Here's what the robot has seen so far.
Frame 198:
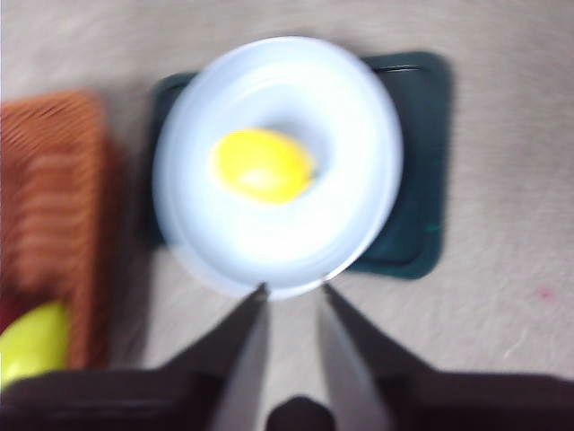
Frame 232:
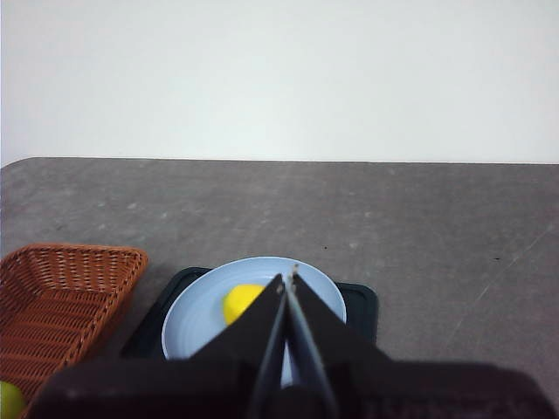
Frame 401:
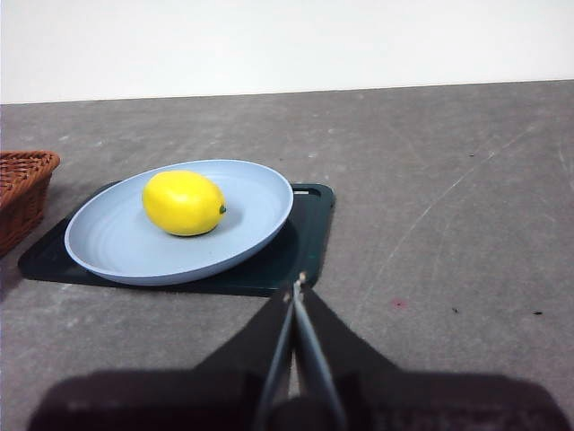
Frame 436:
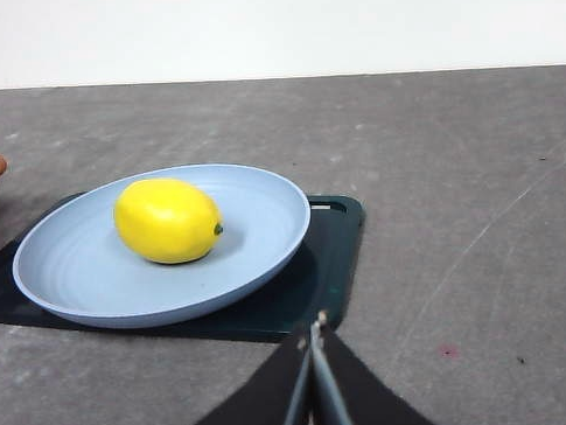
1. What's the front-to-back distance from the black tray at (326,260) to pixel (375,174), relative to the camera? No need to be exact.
~12 centimetres
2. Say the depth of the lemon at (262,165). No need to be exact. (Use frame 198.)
~27 centimetres
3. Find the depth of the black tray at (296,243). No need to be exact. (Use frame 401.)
~35 centimetres
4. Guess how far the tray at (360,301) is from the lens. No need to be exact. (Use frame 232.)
~47 centimetres
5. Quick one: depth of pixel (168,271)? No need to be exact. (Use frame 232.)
~56 centimetres
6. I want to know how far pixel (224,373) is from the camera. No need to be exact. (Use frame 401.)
~6 centimetres
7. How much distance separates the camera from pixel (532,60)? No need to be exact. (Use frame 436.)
~70 centimetres
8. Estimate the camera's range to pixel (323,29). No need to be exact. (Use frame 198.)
~32 centimetres
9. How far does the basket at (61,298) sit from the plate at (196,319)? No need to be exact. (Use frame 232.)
~19 centimetres
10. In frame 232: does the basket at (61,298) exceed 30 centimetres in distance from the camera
yep
